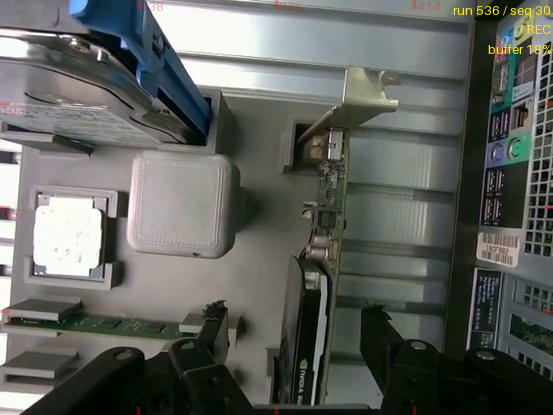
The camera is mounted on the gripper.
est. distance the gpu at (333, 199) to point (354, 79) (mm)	66
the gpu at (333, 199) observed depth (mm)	165
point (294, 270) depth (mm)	188
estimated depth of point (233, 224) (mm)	98
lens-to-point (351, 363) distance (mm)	240
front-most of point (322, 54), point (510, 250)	point (510, 250)
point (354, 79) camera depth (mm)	111
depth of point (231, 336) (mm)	209
